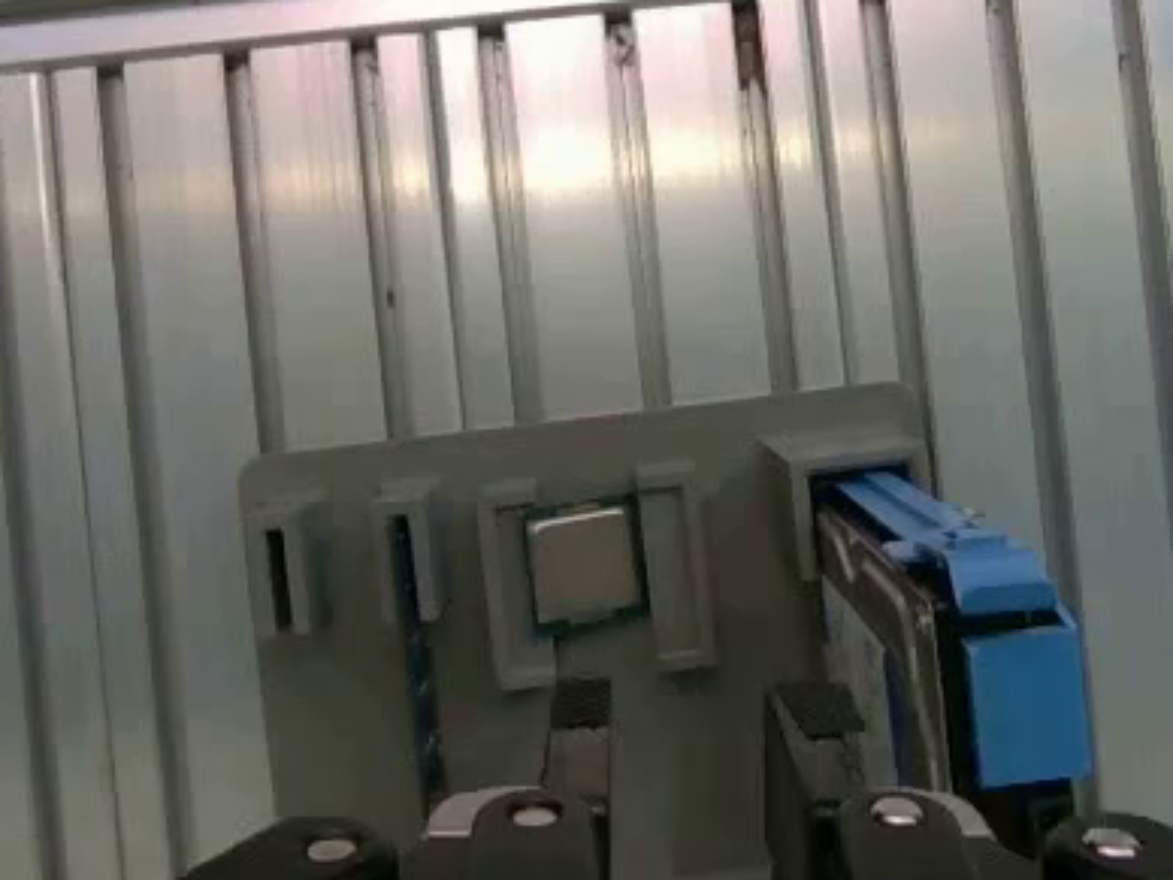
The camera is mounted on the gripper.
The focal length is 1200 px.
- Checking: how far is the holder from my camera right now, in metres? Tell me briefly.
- Depth: 0.36 metres.
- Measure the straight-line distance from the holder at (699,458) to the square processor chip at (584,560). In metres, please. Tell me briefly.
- About 0.05 metres apart.
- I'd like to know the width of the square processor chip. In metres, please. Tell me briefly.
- Around 0.03 metres, I'd say.
